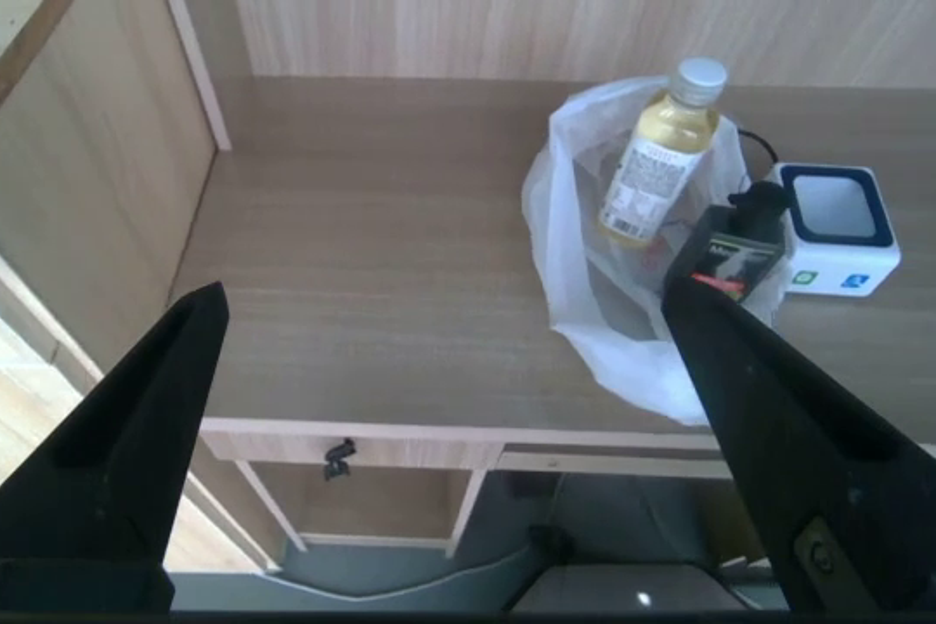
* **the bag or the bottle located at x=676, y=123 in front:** The bottle.
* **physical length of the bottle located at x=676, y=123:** 6.7 inches.
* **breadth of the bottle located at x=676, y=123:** 2.2 inches.
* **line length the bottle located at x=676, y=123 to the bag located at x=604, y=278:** 5.5 inches.
